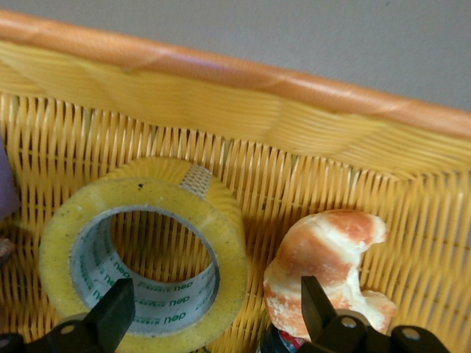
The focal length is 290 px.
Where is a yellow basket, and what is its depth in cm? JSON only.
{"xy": [299, 143], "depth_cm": 15.9}
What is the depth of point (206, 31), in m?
0.167
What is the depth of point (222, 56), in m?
0.105
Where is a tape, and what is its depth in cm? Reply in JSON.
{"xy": [184, 315], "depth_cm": 16.9}
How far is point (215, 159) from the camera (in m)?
0.181
